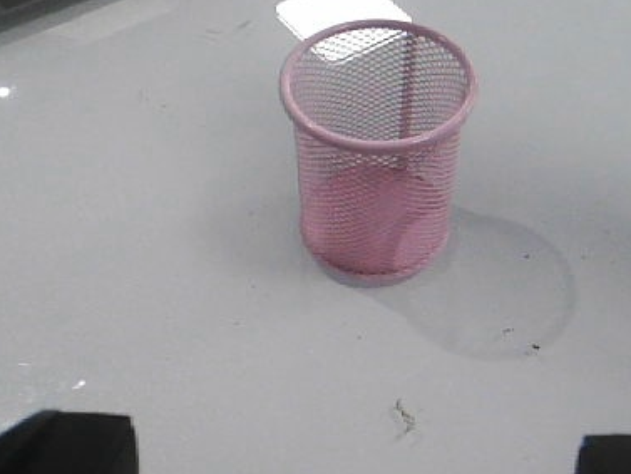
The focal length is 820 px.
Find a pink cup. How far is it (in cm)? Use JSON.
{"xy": [379, 153], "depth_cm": 34.2}
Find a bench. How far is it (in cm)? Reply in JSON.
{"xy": [84, 297], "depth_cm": 41.6}
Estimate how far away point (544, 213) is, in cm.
45.2
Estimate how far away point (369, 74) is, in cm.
40.7
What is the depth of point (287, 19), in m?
0.553
